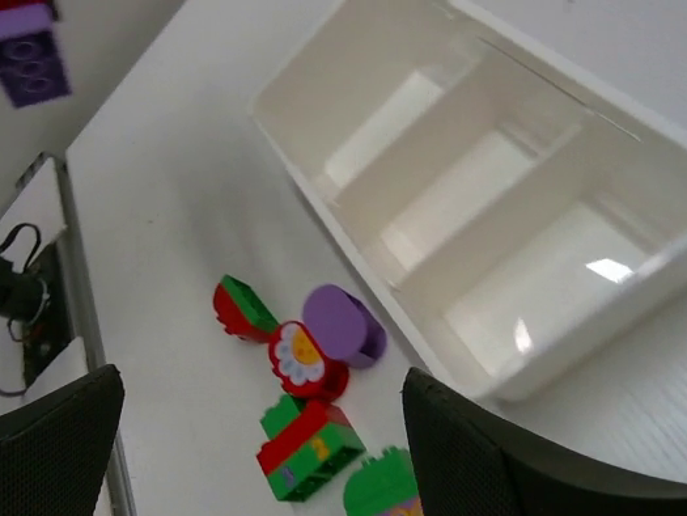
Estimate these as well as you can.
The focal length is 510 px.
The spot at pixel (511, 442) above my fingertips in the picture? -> No.
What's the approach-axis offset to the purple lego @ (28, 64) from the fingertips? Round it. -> 6 inches more.
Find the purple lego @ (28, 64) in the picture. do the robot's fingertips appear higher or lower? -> In the picture, the robot's fingertips appear lower than the purple lego @ (28, 64).
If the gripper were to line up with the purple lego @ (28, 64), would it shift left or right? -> Easy: left.
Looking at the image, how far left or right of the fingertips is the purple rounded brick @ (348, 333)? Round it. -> Should be 2 inches to the right.
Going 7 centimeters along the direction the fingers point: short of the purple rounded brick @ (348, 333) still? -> yes
